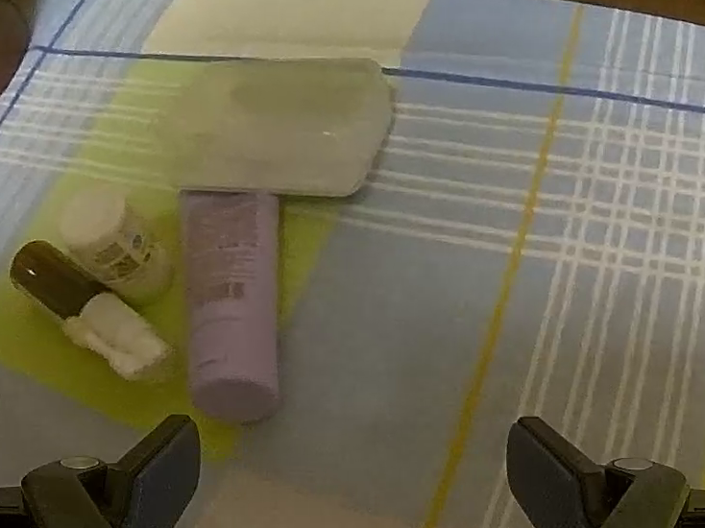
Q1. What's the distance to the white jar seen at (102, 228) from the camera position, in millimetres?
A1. 236

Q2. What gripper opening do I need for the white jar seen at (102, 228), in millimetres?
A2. 27

